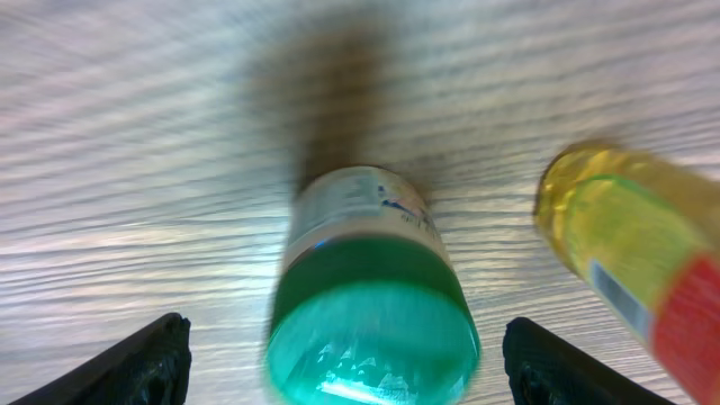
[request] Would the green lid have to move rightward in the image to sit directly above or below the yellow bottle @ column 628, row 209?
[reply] yes
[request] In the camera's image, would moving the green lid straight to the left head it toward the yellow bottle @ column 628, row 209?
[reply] no
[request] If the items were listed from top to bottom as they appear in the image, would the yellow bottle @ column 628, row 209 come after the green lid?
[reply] no
